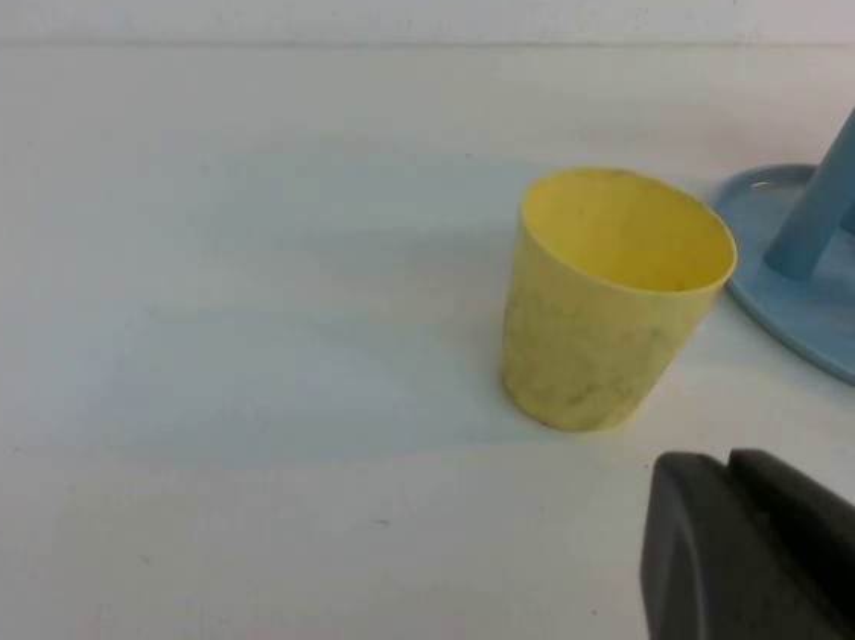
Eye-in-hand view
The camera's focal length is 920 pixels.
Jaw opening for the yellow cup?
approximately 7.3 cm

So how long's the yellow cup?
approximately 10.6 cm

